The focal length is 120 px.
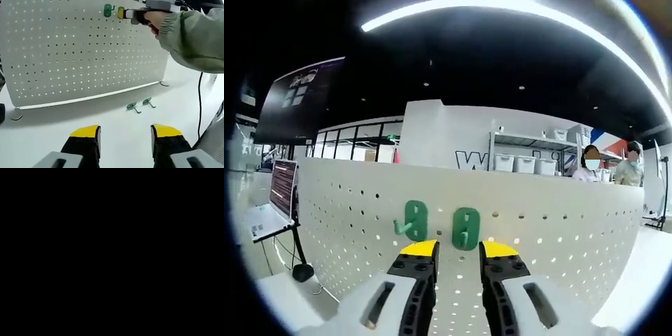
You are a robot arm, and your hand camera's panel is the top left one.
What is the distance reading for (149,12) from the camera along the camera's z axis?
0.731 ft

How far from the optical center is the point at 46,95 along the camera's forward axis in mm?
356

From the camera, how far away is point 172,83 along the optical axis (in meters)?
0.617

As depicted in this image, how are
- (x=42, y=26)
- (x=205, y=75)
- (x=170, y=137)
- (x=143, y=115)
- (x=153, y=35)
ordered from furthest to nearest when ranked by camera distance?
(x=205, y=75)
(x=153, y=35)
(x=143, y=115)
(x=42, y=26)
(x=170, y=137)

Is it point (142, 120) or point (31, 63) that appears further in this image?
point (142, 120)

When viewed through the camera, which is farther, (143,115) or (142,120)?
(143,115)

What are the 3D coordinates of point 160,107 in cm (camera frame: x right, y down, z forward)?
(18.1, 9.3, 41.9)

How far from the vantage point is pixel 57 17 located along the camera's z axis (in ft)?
0.884

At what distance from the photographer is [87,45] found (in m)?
0.352

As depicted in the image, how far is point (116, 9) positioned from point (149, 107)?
36.1 centimetres

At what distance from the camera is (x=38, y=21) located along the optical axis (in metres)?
0.248

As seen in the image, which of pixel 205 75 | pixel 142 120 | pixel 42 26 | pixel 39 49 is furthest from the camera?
pixel 205 75

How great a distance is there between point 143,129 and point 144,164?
0.392 ft

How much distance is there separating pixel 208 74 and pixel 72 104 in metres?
1.068

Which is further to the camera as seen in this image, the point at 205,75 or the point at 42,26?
the point at 205,75

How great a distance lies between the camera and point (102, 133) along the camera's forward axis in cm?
30.4

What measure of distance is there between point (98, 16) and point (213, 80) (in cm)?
87.7

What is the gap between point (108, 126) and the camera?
1.079 ft

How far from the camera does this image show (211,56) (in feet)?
0.489

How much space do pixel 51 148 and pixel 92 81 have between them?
263 millimetres

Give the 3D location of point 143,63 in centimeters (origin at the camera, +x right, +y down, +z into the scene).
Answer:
(13.8, -8.7, 50.2)

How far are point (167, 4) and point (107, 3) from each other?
0.654 feet

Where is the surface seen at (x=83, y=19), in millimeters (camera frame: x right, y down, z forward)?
(-89, -187, 309)
